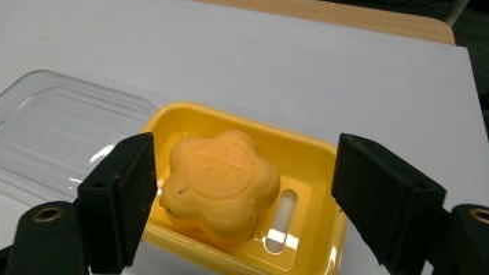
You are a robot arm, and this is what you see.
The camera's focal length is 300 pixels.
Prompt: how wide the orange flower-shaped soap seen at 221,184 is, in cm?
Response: about 5.9 cm

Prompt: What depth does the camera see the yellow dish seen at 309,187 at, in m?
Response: about 0.189 m

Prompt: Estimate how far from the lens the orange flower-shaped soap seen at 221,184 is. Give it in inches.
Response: about 5.9 in

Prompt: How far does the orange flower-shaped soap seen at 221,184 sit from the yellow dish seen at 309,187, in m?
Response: about 0.068 m

